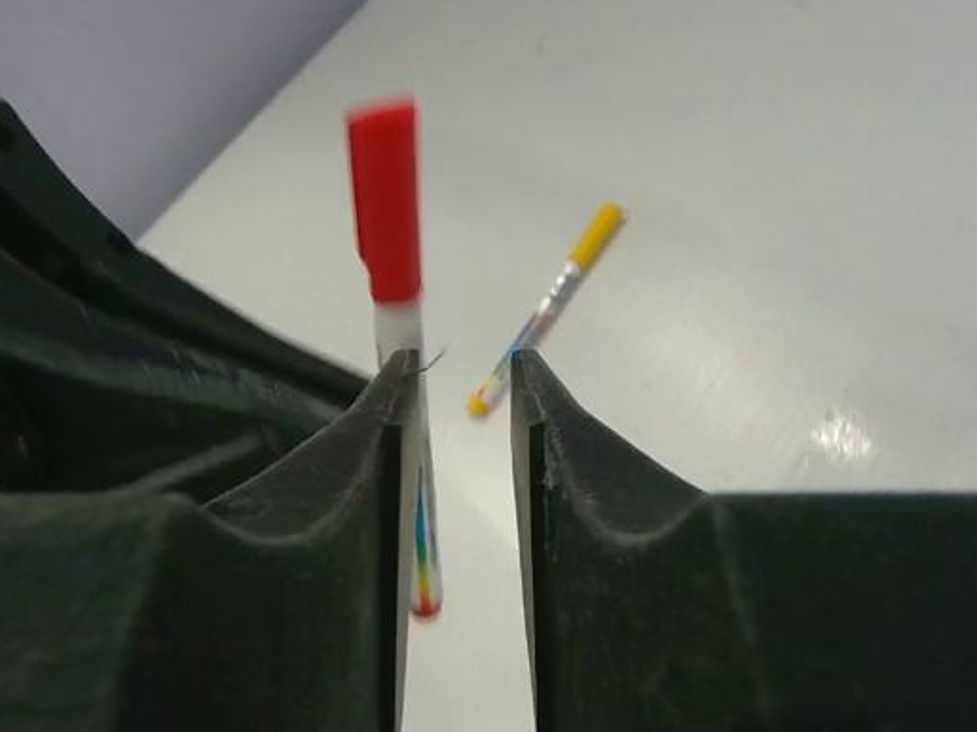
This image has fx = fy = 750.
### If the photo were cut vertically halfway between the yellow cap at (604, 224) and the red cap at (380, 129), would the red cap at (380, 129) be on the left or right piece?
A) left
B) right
A)

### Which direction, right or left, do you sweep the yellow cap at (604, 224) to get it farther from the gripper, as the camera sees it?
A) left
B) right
B)

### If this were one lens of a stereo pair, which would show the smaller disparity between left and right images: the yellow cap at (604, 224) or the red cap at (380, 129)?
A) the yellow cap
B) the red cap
A)

